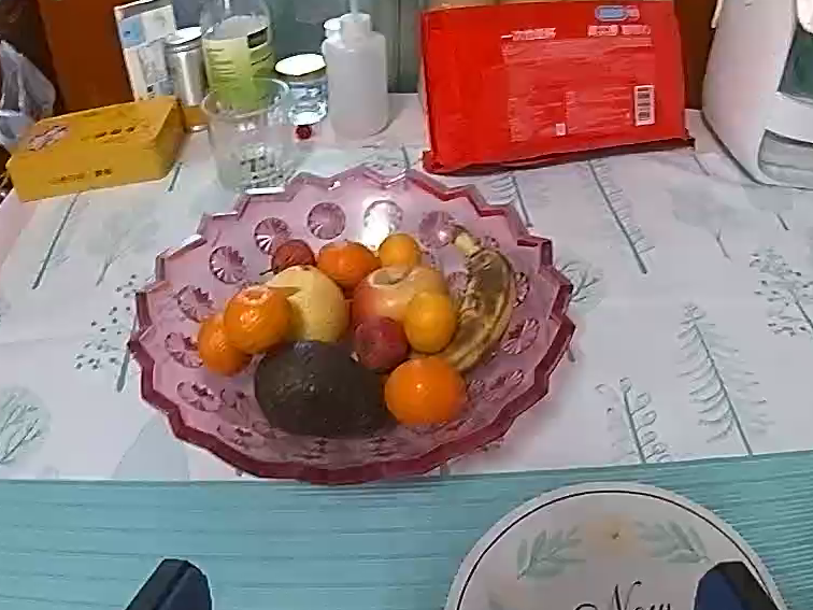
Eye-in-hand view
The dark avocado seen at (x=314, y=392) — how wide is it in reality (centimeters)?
7.4 centimeters
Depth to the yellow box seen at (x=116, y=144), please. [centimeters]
56.8 centimeters
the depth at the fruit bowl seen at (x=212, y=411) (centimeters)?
37.5 centimeters
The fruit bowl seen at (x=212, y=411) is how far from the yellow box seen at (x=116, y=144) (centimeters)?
37.2 centimeters
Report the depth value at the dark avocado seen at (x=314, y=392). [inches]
14.3 inches
